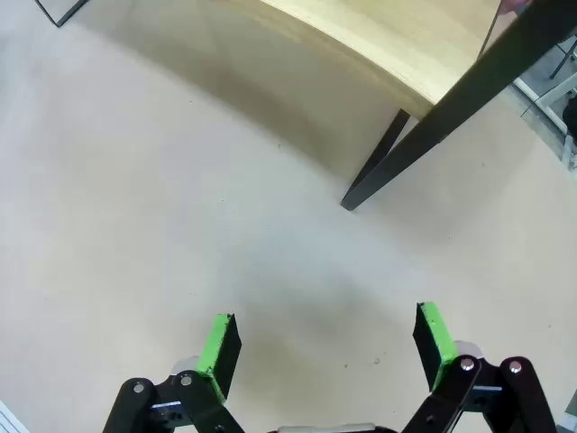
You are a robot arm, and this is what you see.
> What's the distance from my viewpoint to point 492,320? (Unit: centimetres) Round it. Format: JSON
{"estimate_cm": 23}
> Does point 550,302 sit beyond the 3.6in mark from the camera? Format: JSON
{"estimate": true}
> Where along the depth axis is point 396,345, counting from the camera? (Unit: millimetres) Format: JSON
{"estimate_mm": 223}
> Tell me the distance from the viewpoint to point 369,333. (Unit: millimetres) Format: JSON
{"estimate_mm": 223}
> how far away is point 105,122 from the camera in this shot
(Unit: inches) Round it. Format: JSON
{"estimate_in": 9}
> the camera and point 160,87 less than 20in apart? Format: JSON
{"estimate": true}
